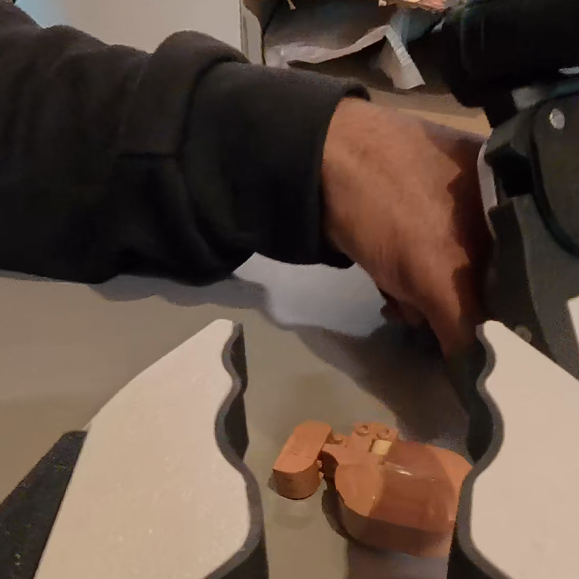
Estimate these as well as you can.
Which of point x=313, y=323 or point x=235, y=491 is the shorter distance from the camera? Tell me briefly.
Point x=235, y=491 is the nearer one.
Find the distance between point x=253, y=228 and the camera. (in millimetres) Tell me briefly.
Around 241 mm.
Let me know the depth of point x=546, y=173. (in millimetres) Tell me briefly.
149 mm from the camera.
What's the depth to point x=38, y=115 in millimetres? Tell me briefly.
Close to 257 mm.
